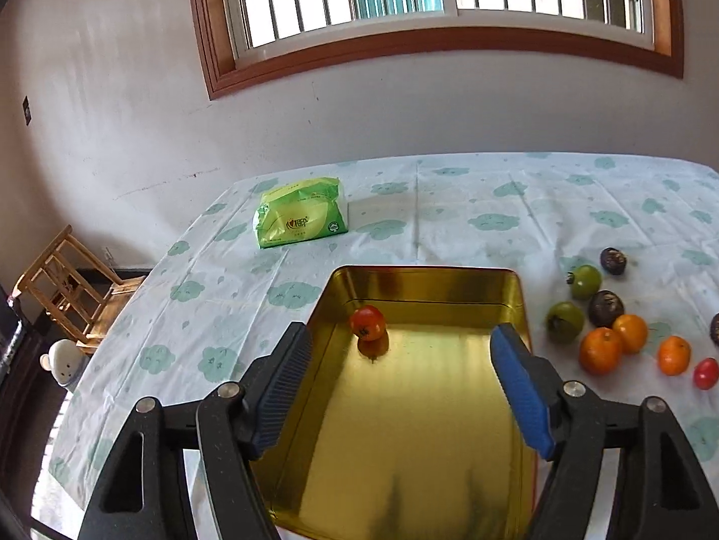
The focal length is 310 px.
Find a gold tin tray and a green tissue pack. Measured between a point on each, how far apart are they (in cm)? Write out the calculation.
Gold tin tray: pixel (432, 469), depth ~ 18.0 cm
Green tissue pack: pixel (302, 219), depth ~ 41.8 cm
Difference across the image ~ 25.4 cm
Depth difference = 41.8 - 18.0 = 23.8 cm
Total distance = sqrt(difference across the image**2 + depth difference**2) = sqrt(25.4**2 + 23.8**2) = 34.8 cm
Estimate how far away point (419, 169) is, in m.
0.589
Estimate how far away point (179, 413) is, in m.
0.063
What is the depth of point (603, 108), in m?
0.711
